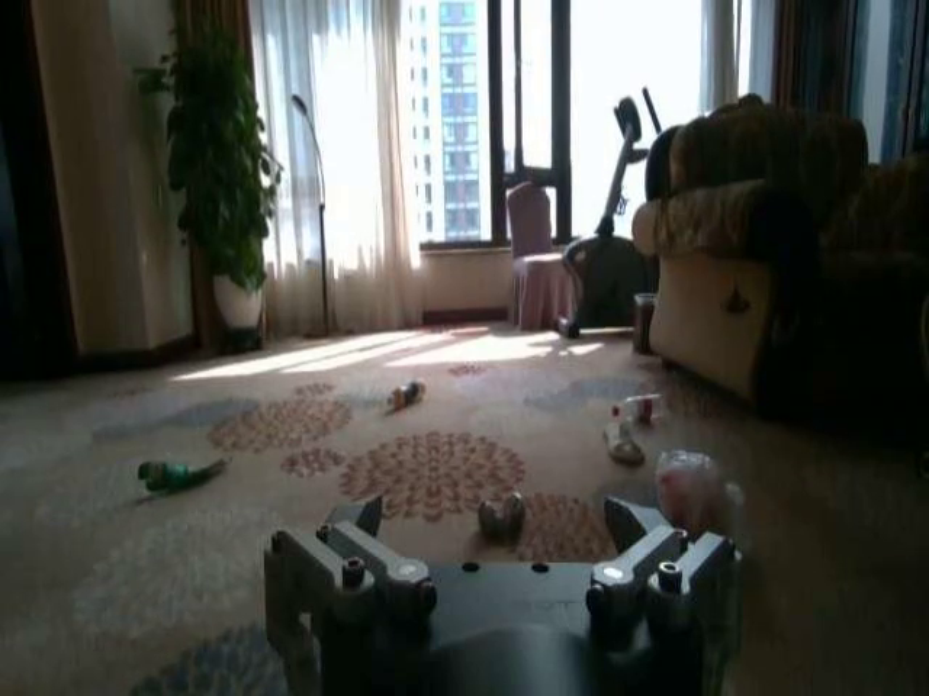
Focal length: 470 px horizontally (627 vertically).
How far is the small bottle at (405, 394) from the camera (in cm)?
209.8
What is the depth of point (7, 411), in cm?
222.7
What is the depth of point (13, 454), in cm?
174.4
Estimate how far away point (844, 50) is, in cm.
364.2
